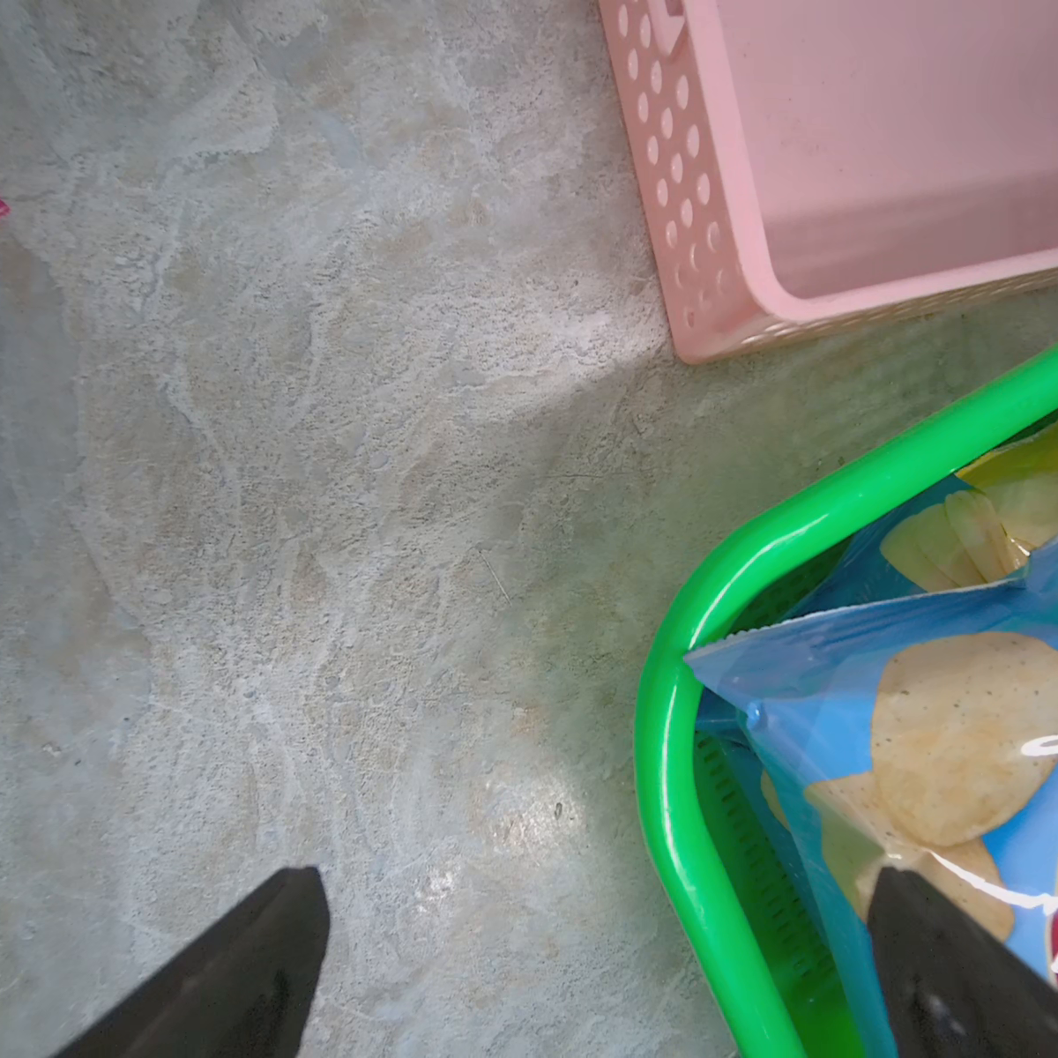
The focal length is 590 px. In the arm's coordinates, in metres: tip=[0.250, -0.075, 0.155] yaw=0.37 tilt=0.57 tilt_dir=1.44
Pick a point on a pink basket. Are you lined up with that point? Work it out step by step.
Pink basket: at (890, 156)
Where the gripper would land: (495, 693)
Offset right in the picture ≈ 0.180 m
Offset up in the picture ≈ 0.226 m
Picture right, in the arm's axes = (cos(yaw), sin(yaw)) = (cos(0.37), sin(0.37)) = (0.932, 0.362)
Picture up, in the arm's axes = (-sin(yaw), cos(yaw)) = (-0.362, 0.932)
Move = offset right * picture right + offset up * picture up = 0.180 * (0.932, 0.362) + 0.226 * (-0.362, 0.932) = (0.086, 0.276) m
New position = tip + move = (0.250, -0.075) + (0.086, 0.276) = (0.336, 0.201) m
Distance to move = sqrt(0.086^2 + 0.276^2) = 0.289 m
Lined up (within 0.02 m)? 0.289 >= 0.02, so no
